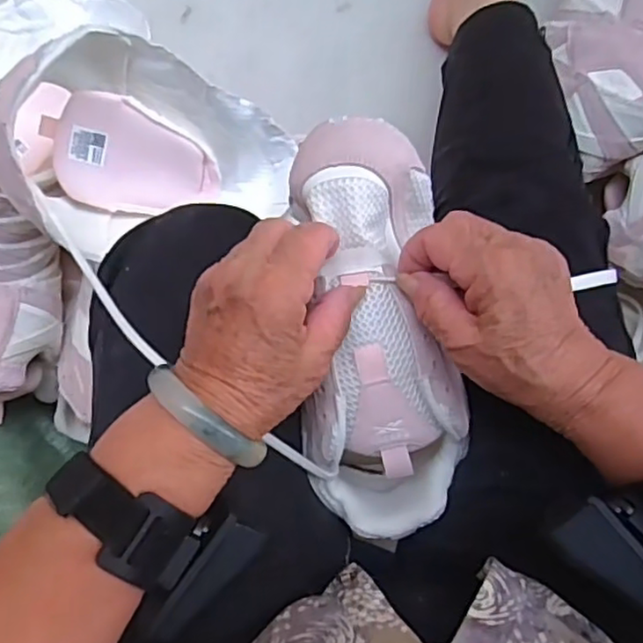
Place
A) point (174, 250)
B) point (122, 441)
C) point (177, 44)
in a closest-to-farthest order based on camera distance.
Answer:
point (122, 441) → point (174, 250) → point (177, 44)

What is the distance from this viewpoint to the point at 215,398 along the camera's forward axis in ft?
0.935

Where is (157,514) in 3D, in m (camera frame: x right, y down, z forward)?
(-0.069, 0.082, 0.270)

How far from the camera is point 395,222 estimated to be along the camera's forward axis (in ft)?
1.202

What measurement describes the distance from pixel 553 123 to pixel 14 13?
469 millimetres

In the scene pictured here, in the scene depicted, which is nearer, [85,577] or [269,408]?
[85,577]

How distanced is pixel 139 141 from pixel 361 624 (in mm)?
389

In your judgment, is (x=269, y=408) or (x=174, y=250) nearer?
(x=269, y=408)

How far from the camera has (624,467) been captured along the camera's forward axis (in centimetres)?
27.9

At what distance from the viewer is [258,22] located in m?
0.692

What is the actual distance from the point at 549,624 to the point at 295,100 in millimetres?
550

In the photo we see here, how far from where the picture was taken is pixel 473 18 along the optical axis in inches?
22.91

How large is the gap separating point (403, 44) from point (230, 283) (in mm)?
482

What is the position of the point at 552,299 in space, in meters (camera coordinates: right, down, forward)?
(0.108, -0.010, 0.296)

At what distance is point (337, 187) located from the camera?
34.1cm

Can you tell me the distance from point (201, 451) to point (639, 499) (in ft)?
0.651

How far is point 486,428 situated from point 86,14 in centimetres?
51.2

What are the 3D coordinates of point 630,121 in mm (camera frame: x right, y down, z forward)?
(266, -171, 552)

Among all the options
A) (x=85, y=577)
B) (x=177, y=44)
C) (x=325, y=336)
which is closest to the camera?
(x=85, y=577)

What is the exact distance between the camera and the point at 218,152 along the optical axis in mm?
523

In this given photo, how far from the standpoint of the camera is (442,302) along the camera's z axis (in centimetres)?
31.6

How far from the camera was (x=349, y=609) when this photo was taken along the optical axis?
313 mm

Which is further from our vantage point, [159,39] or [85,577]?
[159,39]
